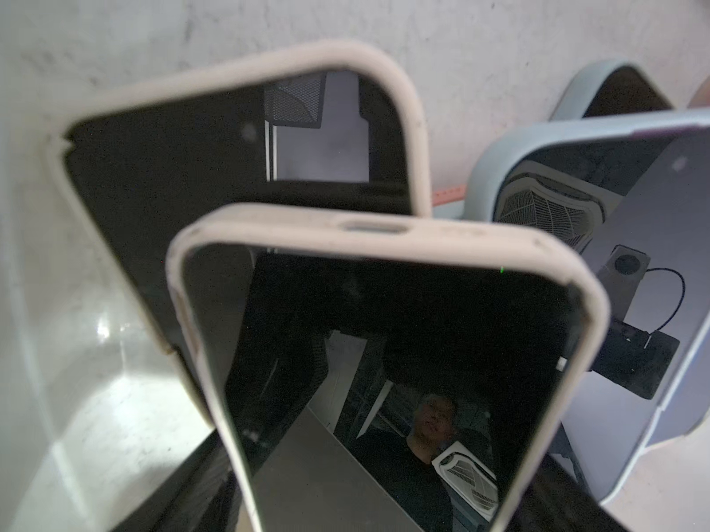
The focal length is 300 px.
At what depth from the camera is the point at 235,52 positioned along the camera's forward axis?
0.070 m

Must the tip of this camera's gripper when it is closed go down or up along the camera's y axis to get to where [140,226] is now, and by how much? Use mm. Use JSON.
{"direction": "up", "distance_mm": 57}

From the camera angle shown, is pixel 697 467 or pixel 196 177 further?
pixel 697 467

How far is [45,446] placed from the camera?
8.5 centimetres

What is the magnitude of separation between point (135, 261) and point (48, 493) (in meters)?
0.070

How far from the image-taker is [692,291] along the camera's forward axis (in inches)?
3.06

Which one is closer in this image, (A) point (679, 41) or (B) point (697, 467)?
(A) point (679, 41)

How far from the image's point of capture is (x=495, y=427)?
0.069 meters

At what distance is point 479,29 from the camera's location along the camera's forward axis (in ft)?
0.265

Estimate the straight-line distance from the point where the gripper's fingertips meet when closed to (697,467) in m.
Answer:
0.239

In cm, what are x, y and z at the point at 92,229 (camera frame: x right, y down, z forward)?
(-5.7, -0.7, 6.9)

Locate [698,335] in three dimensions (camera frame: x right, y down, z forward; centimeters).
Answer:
(9.9, 1.9, 8.0)

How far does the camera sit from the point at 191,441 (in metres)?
0.113

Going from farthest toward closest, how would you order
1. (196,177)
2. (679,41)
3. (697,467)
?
(697,467), (679,41), (196,177)

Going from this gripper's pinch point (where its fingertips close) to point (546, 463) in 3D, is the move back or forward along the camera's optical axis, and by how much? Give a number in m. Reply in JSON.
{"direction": "back", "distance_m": 0.026}

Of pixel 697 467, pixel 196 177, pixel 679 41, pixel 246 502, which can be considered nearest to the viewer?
pixel 196 177

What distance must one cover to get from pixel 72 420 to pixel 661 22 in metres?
0.221

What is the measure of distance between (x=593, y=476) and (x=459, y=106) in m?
0.146

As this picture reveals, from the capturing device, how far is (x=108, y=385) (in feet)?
0.306

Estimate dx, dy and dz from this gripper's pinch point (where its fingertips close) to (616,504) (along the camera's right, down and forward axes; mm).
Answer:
(161, 93, 86)

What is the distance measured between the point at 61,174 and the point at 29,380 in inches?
1.98

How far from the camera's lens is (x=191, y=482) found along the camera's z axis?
6.8cm

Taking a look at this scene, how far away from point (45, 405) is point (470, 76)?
143 mm

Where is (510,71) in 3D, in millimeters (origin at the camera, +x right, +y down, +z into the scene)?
(48, -56, 88)

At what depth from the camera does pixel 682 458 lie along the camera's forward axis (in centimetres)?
18.4

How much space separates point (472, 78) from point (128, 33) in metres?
0.085
